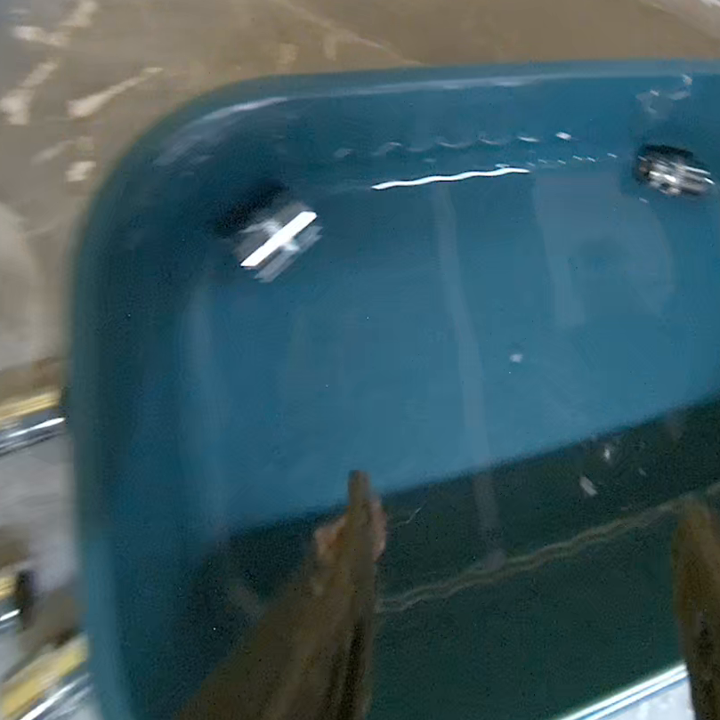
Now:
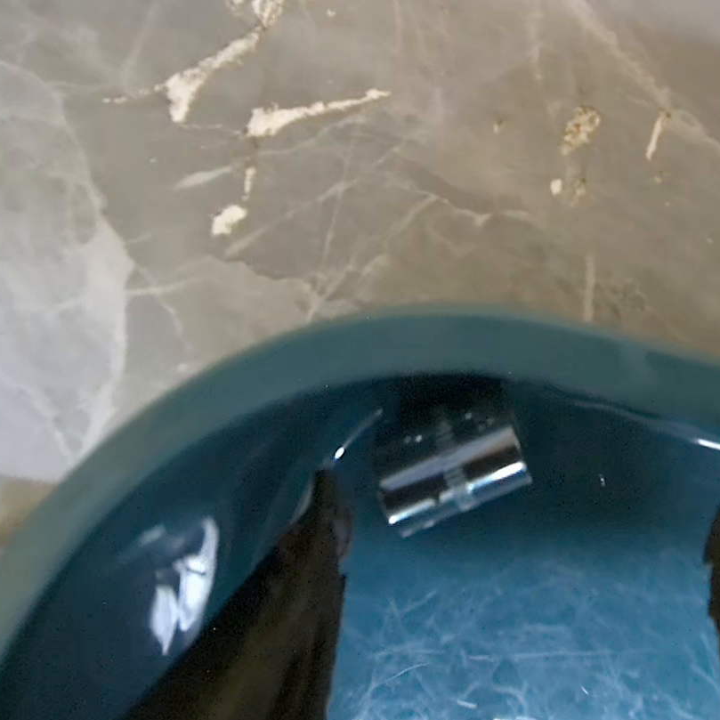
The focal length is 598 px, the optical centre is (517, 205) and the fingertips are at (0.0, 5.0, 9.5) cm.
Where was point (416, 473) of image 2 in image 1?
[257, 242]
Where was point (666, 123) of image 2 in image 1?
[335, 37]
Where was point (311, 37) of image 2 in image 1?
[97, 48]
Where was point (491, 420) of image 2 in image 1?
[288, 200]
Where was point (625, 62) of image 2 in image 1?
[299, 12]
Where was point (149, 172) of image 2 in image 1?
[10, 160]
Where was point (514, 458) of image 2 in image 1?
[309, 212]
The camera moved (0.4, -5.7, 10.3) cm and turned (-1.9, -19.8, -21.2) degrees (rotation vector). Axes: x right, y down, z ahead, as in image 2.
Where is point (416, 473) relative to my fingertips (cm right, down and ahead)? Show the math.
In image 1: (257, 242)
Lens distortion: small
Without the rotation = (257, 242) rotated by (1.9, 19.8, 21.2) degrees = (481, 168)
Parallax in y = 168 - 473 = -305 px
Pixels from centre = 168 - 205 = -37 px
Depth = (focal length * move down - pixels from centre * move ahead) / parallax = (598 * (-5.7) - (-37) * 10.3) / (-305) = (-3408.6 - (-381.1)) / (-305) = -3027.5 / (-305) = 9.9 cm
Right of the camera ≈ -1.7 cm
Down from the camera ≈ 4.2 cm
From the fingertips = (right, down, depth) - fingertips = (-1.7, 4.2, 9.9) - (0.0, 5.0, 9.5) = (-1.7, -0.8, 0.4) cm
Between the fingers? maybe
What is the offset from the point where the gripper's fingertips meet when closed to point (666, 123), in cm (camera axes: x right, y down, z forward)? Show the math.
In image 1: (335, 37)
Lens distortion: small, but non-square pixels can throw off triangulation
Depth ≈ 12.6 cm
Right of the camera = (x - centre x) * depth / focal length = (666 - 517) * 12.6 / 598 = 3.1 cm
Down from the camera = (y - centre y) * depth / focal length = (123 - 205) * 12.6 / 598 = -1.7 cm
From the fingertips = (right, down, depth) - fingertips = (3.1, -1.7, 12.6) - (0.0, 5.0, 9.5) = (3.1, -6.7, 3.1) cm
Between the fingers? no
